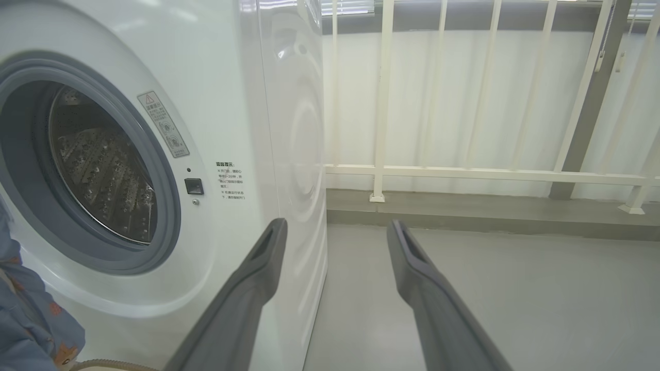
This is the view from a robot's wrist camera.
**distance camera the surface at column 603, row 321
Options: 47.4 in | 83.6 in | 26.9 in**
26.9 in

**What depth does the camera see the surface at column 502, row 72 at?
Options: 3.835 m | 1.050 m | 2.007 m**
1.050 m

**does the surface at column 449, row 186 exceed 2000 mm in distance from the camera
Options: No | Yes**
No

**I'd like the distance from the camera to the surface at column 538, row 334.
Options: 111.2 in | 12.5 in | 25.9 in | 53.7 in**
25.9 in

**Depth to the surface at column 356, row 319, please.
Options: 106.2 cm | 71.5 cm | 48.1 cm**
71.5 cm

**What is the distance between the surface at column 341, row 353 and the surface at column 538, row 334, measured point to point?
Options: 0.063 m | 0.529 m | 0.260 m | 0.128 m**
0.529 m

